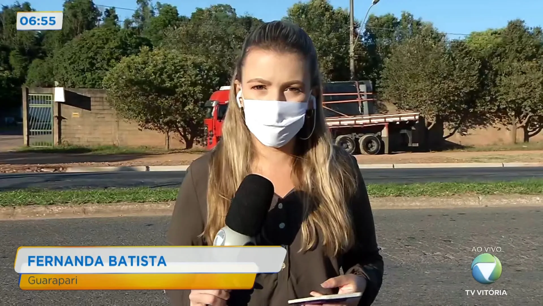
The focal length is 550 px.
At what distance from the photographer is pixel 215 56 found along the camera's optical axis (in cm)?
3003

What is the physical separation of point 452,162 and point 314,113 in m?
17.4

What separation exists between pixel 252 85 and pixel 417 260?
4.45 metres

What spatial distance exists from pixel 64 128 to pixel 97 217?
19197 mm

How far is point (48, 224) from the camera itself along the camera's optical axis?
7.41 meters

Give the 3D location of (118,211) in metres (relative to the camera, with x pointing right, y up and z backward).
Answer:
(-2.21, -0.85, -7.95)

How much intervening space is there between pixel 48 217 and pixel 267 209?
7009mm

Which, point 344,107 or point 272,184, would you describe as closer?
point 272,184

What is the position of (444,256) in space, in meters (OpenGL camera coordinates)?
(1.82, -1.09, -5.80)

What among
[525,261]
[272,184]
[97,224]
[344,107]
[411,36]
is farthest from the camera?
[411,36]

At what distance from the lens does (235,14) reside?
36.2 m

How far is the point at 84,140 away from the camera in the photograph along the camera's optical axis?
25.7 meters

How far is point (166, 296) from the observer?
4750mm

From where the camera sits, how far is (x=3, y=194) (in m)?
9.10

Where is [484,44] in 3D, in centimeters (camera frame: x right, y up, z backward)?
(1143, 583, -2948)

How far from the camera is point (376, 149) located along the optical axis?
2284 cm

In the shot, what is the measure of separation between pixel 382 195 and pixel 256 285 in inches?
283

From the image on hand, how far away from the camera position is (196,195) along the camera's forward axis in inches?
68.7

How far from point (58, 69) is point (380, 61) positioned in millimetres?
25744

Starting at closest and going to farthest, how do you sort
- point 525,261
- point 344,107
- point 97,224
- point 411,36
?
1. point 525,261
2. point 97,224
3. point 344,107
4. point 411,36

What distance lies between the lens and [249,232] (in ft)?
5.02

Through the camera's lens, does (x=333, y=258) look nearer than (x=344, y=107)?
Yes

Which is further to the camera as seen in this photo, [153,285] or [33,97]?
[33,97]
